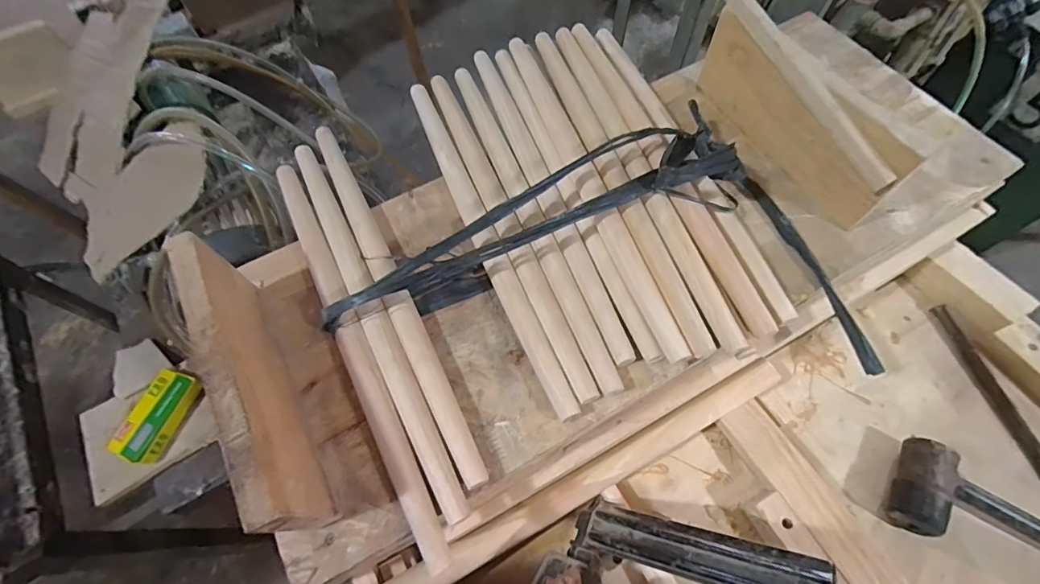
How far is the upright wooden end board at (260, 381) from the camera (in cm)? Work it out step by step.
Opposite edges: (189, 231), (287, 527)
Physical size ≈ 23.2 cm
Size in pixels = √((287 − 189)² + (527 − 231)²) = 312 px
Focal length ≈ 460 px
Distance = focal length × physical size ÷ size in pixels = 460 × 23.2 ÷ 312 = 34.2 cm
